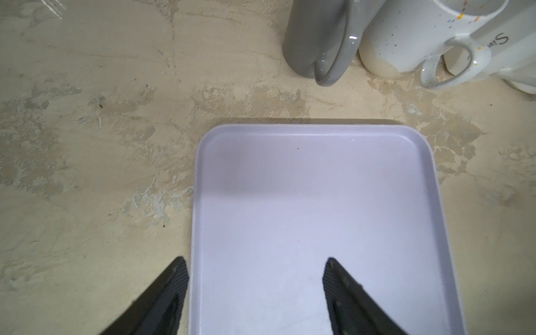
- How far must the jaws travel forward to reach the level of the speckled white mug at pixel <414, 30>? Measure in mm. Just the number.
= 145
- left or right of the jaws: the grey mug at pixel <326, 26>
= right
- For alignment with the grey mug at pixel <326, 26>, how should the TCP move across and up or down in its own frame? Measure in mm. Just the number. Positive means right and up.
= (65, 114)
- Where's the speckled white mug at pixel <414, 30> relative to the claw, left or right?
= right
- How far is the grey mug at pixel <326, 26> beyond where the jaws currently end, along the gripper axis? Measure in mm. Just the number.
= 139
